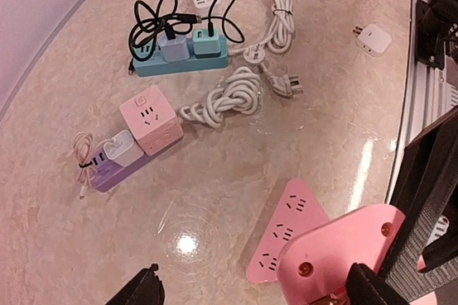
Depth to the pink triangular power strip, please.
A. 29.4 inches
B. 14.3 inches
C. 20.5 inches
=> B
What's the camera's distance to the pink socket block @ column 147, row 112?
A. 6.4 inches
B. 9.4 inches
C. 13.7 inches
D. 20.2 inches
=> C
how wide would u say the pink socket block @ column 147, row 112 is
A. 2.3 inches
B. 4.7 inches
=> A
